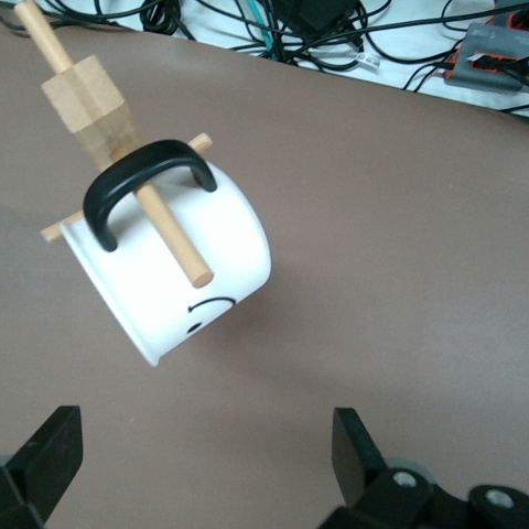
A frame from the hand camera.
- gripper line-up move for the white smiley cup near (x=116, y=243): Left by 46 mm, then up by 71 mm.
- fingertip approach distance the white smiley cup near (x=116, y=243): 47 mm.
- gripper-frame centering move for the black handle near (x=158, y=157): Left by 22 mm, then up by 108 mm.
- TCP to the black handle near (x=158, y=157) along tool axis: 29 mm.
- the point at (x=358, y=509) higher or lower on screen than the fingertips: Lower.
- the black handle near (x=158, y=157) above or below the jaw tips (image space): Above.
